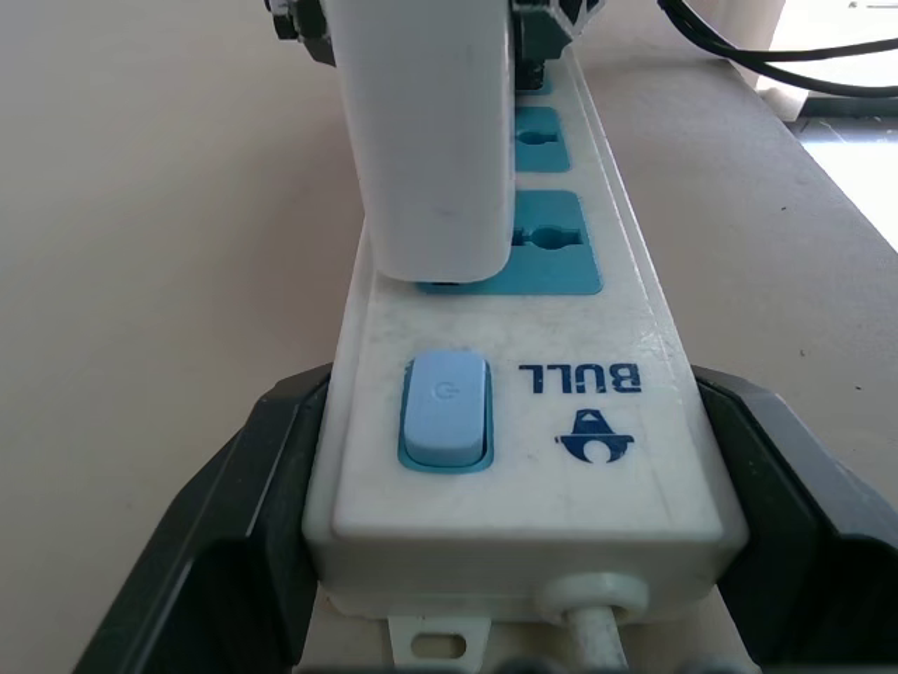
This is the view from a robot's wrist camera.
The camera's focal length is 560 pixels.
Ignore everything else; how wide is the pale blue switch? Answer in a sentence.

The width across the pale blue switch works out to 1.1 centimeters.

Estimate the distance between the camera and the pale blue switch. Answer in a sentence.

From the lens, the pale blue switch is about 7.3 centimeters away.

